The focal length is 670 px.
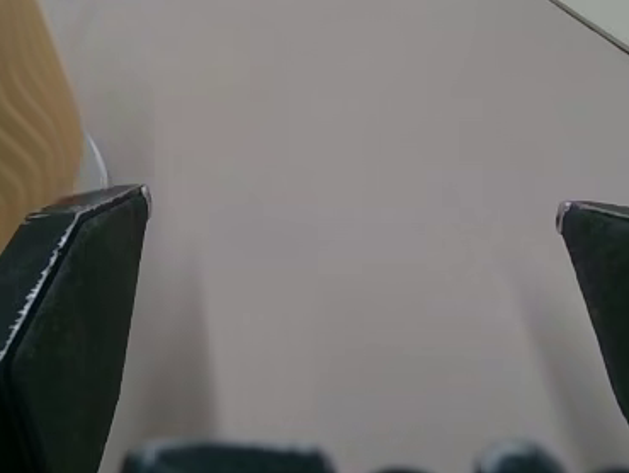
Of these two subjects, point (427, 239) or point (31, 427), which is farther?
point (427, 239)

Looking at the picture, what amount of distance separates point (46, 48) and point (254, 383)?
0.255 ft

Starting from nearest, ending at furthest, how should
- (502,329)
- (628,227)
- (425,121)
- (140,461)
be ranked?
(140,461) → (628,227) → (502,329) → (425,121)

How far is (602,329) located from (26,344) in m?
0.074

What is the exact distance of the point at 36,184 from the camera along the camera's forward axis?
129 mm

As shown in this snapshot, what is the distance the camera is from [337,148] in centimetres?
17.1

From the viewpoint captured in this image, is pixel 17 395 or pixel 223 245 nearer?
pixel 17 395

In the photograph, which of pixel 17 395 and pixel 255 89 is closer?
pixel 17 395

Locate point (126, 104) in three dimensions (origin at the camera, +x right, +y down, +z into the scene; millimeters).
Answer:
(-48, -33, 167)

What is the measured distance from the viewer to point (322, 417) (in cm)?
13.0

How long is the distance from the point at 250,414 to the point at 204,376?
1.1 cm

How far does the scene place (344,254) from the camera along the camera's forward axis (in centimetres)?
15.2

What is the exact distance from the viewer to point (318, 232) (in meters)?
0.154

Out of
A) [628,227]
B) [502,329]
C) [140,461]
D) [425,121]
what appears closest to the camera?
[140,461]

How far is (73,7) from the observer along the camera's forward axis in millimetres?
185

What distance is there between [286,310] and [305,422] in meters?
0.024

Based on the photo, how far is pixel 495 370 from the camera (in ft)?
0.454

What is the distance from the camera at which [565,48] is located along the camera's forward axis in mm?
212

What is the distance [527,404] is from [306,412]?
43 millimetres

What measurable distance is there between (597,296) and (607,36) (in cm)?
15.7

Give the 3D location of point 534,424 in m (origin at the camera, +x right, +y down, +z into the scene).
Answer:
(0.042, 0.036, 0.132)

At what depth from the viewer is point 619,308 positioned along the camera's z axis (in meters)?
0.089

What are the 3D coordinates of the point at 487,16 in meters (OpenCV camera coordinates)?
(0.057, -0.073, 0.217)
